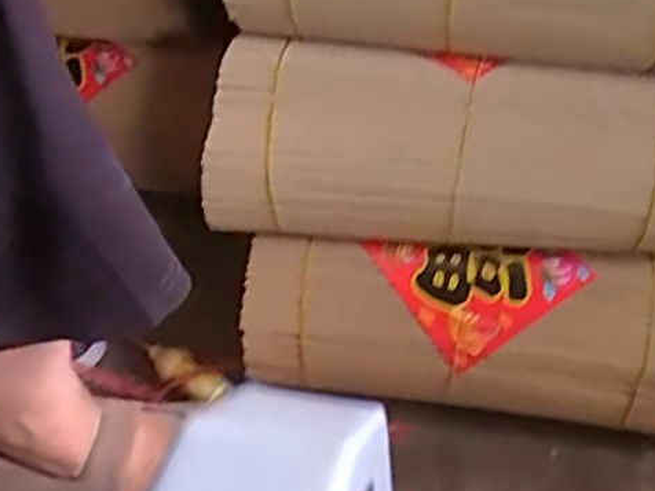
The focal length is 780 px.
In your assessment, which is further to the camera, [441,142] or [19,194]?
[441,142]

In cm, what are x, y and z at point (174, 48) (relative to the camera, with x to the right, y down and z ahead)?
(-12.2, -16.4, 71.6)

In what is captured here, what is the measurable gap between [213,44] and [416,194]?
0.949 feet

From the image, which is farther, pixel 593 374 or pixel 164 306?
pixel 593 374

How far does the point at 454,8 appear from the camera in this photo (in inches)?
19.56

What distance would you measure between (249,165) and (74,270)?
154 millimetres

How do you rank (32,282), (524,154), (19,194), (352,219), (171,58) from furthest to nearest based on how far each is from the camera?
(171,58)
(352,219)
(524,154)
(32,282)
(19,194)

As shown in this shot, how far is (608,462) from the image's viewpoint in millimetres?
508

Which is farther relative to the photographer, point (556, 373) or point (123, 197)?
point (556, 373)

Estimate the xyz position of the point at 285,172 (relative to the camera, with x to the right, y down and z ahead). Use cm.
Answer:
(-2.2, -4.4, 50.3)

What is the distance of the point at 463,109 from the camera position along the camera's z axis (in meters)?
0.486

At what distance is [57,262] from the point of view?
37.2cm

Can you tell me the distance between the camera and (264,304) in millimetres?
535

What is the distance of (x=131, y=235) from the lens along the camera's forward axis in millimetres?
374

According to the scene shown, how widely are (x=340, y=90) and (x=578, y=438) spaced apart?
292mm

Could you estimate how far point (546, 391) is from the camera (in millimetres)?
497

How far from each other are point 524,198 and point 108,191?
0.242m

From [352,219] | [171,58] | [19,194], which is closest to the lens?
[19,194]

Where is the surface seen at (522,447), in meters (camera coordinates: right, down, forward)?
(0.138, 0.144, 0.528)

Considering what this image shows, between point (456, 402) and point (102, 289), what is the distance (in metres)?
0.257

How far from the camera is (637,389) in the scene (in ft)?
1.562

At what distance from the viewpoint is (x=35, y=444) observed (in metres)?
0.483

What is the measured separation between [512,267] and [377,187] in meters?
0.102
